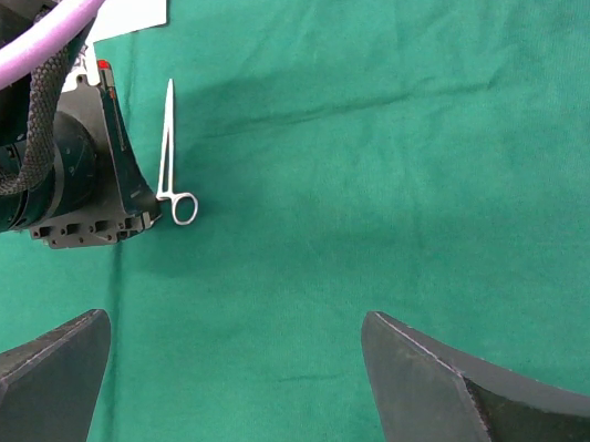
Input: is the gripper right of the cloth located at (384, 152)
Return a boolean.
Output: False
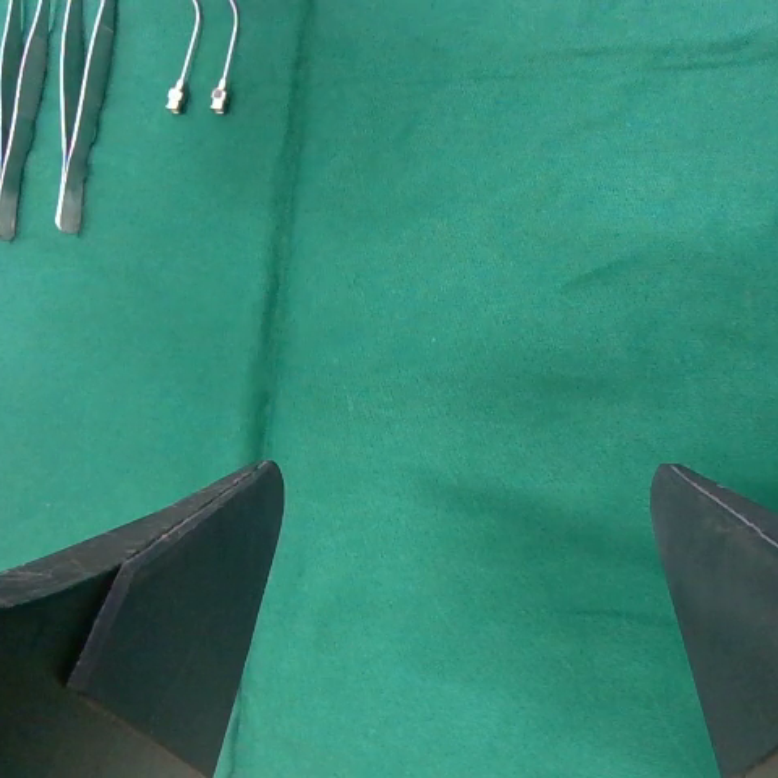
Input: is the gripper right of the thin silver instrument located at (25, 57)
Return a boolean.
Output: True
